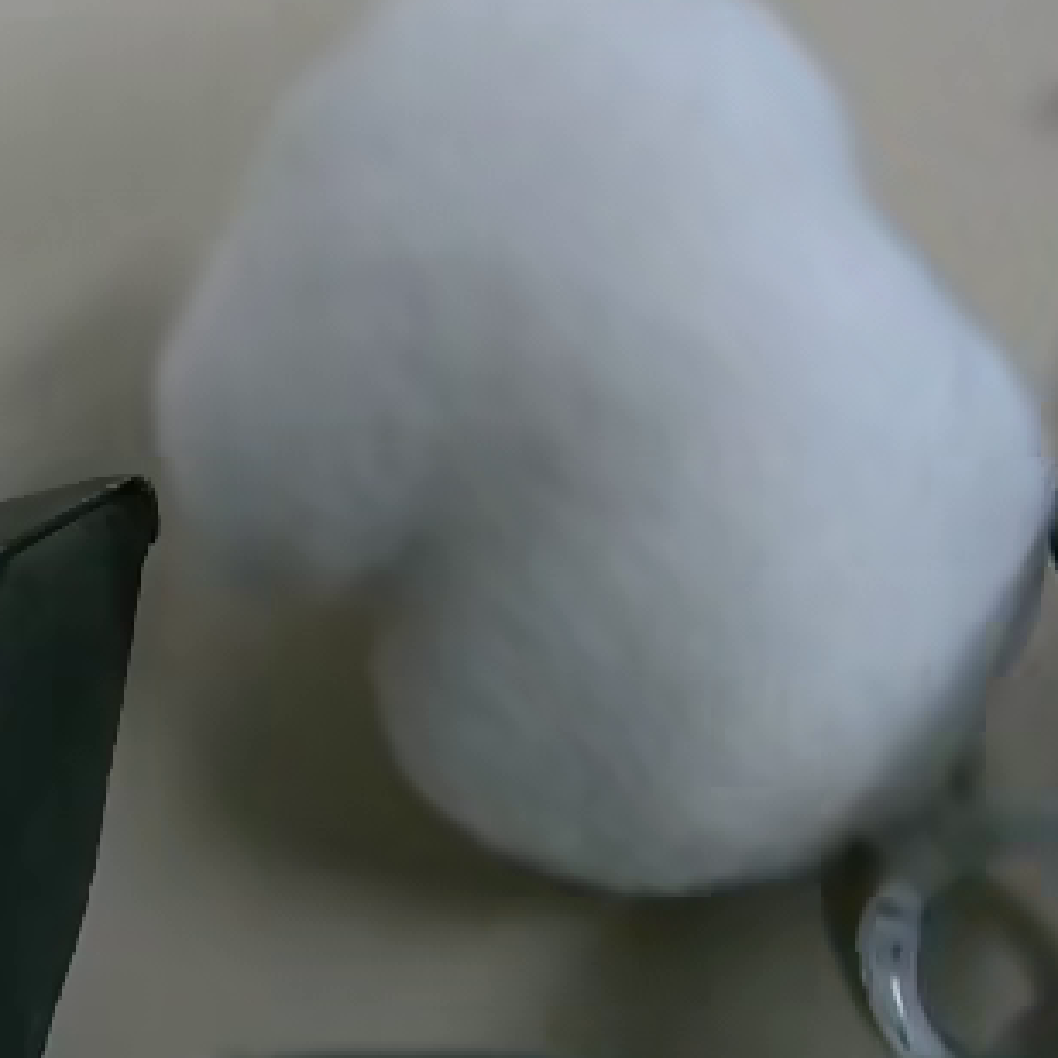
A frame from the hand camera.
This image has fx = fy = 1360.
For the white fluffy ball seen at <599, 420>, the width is 44 mm.
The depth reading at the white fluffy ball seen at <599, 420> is 78 mm.
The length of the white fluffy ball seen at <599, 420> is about 64 mm.
